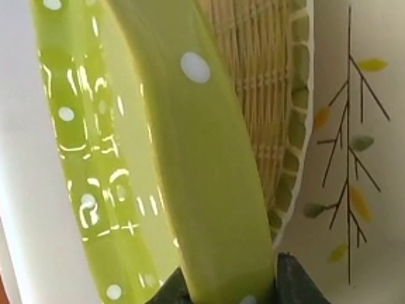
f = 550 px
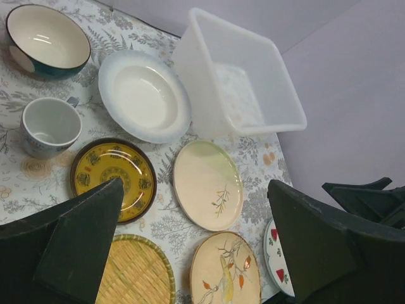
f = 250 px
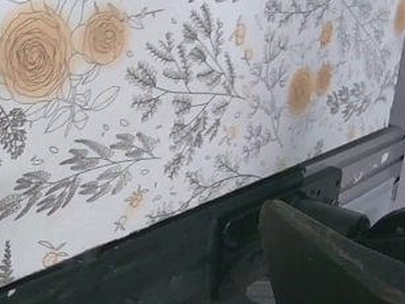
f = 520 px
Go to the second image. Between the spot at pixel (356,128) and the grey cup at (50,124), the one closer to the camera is the grey cup at (50,124).
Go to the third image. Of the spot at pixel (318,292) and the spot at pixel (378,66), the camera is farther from the spot at pixel (378,66).
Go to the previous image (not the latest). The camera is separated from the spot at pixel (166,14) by 630 mm.
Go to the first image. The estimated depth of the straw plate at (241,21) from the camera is 206 mm.
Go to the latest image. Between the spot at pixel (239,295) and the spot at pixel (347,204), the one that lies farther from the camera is the spot at pixel (347,204).
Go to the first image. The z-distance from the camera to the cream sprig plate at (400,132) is 162 mm.
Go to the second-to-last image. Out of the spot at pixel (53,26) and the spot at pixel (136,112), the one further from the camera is the spot at pixel (136,112).
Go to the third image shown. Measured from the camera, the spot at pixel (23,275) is 245 mm away.
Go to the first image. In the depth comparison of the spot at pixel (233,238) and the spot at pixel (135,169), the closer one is the spot at pixel (233,238).
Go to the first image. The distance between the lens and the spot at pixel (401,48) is 161 mm.
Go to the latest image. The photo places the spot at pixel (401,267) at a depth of 102 mm.
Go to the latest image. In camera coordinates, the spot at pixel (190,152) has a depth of 332 mm.
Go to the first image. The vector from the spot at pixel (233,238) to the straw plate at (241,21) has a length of 114 mm.
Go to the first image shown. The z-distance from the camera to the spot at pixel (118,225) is 227 mm.
